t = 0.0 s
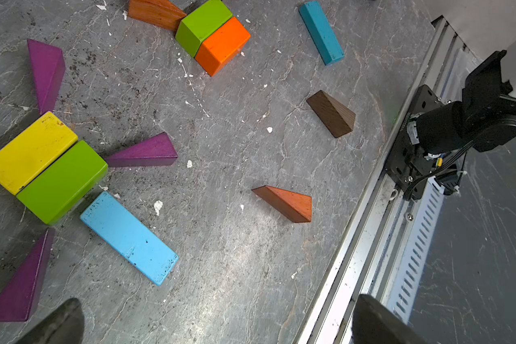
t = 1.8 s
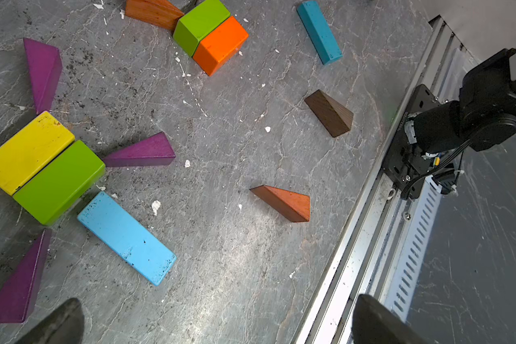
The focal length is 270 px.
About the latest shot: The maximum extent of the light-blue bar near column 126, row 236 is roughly 8.6 centimetres.
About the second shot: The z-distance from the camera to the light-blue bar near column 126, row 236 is 22.9 centimetres.
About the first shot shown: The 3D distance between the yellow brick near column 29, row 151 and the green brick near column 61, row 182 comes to 3.1 centimetres.
